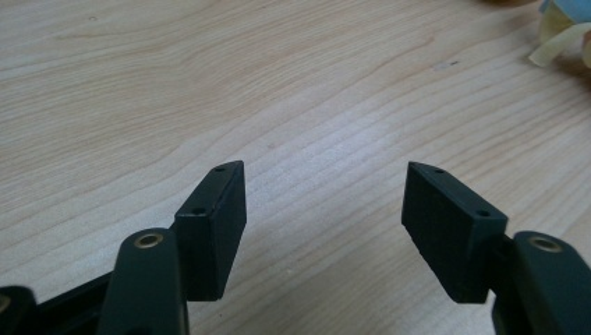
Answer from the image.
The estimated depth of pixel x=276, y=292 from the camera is 0.112 metres.
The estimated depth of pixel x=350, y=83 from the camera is 0.160 metres.
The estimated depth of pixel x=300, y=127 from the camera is 0.146 metres.
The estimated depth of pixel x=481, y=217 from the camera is 0.068 metres.
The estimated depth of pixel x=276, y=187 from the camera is 0.131 metres.
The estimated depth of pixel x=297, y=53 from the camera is 0.168 metres.
